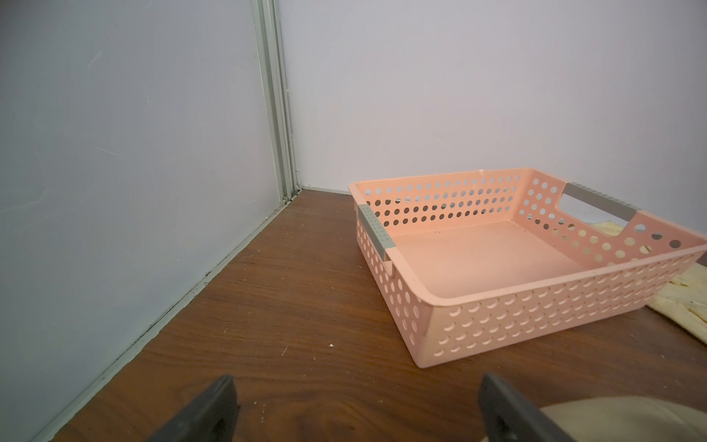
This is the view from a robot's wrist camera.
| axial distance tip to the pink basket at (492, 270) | 7.8 inches |
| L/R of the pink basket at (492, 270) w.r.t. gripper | right |
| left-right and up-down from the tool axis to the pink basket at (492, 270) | right by 6.8 inches, down by 3.3 inches |
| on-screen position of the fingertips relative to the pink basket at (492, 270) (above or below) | below |
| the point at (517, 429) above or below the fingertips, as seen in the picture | below |
